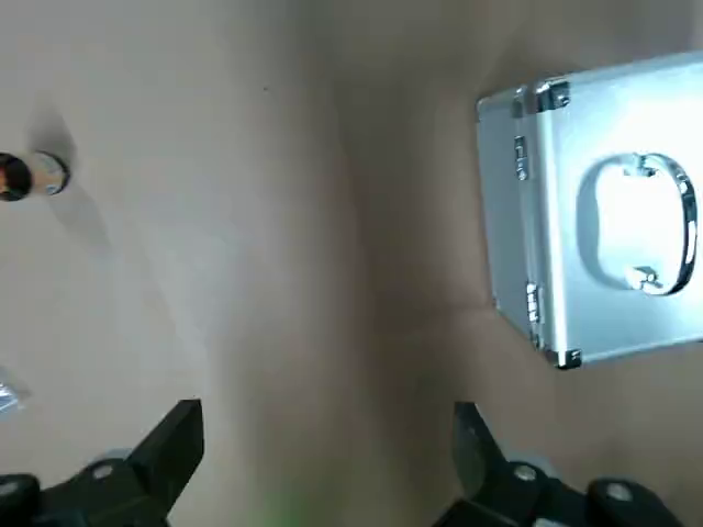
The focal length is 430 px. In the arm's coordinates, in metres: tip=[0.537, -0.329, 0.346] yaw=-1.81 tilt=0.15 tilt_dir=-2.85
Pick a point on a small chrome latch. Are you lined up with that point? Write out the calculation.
Small chrome latch: at (521, 153)
Spot straight below the gripper: (328, 237)
Offset right in the picture ≈ 0.165 m
Offset up in the picture ≈ 0.093 m
Picture right, in the arm's axes = (cos(yaw), sin(yaw)) = (cos(-1.81), sin(-1.81)) = (-0.237, -0.972)
Picture up, in the arm's axes = (-sin(yaw), cos(yaw)) = (0.972, -0.237)
Move = offset right × picture right + offset up × picture up = 0.165 × (-0.237, -0.972) + 0.093 × (0.972, -0.237) = (0.051, -0.182) m
Goal = tip + move = (0.537, -0.329) + (0.051, -0.182) = (0.588, -0.511) m
Length of the move = √(0.051² + (-0.182)²) = 0.189 m
Lined up (within 0.02 m)? 0.189 ≥ 0.02, so no
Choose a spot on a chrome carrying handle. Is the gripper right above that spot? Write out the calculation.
Chrome carrying handle: at (643, 279)
Spot straight below the gripper: (328, 237)
Offset right in the picture ≈ 0.261 m
Offset up in the picture ≈ -0.010 m
Picture right, in the arm's axes = (cos(yaw), sin(yaw)) = (cos(-1.81), sin(-1.81)) = (-0.237, -0.972)
Picture up, in the arm's axes = (-sin(yaw), cos(yaw)) = (0.972, -0.237)
Move = offset right × picture right + offset up × picture up = 0.261 × (-0.237, -0.972) + (-0.010) × (0.972, -0.237) = (-0.072, -0.251) m
Goal = tip + move = (0.537, -0.329) + (-0.072, -0.251) = (0.465, -0.580) m
Length of the move = √((-0.072)² + (-0.251)²) = 0.261 m
Lined up (within 0.02 m)? 0.261 ≥ 0.02, so no
